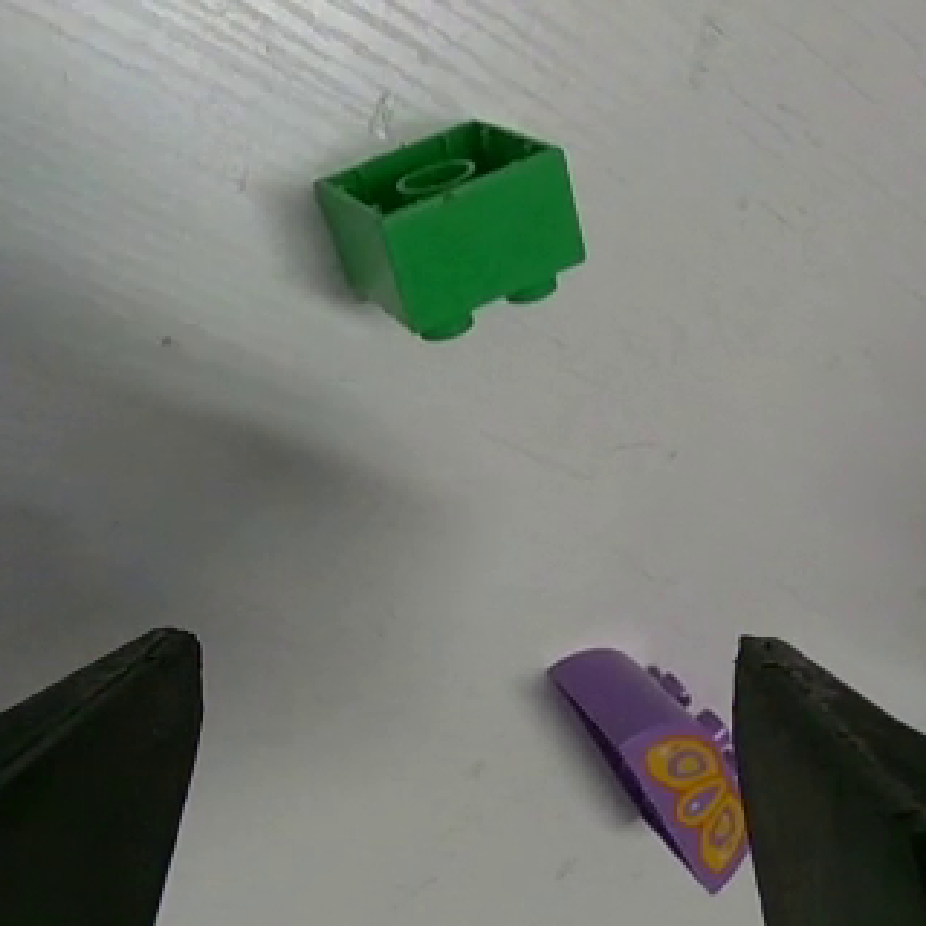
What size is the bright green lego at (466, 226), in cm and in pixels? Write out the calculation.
Physical size ≈ 4.1 cm
Endpoints: (346, 274), (572, 185)
Apparent size = √((572 - 346)² + (274 - 185)²) = 243 px
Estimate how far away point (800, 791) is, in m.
0.11
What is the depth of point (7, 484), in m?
0.19
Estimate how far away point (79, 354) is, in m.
0.18
